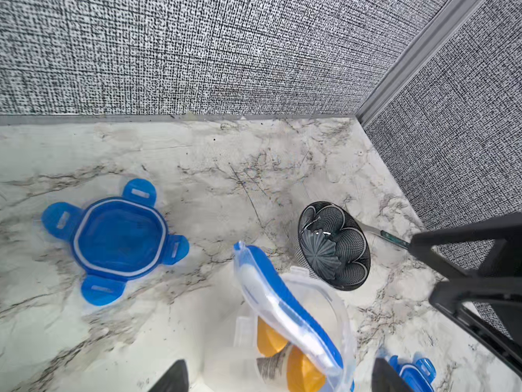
Fingertips: closer than 3 centimetres to the toothbrush near (281,305)?
1: Yes
2: No
Answer: 2
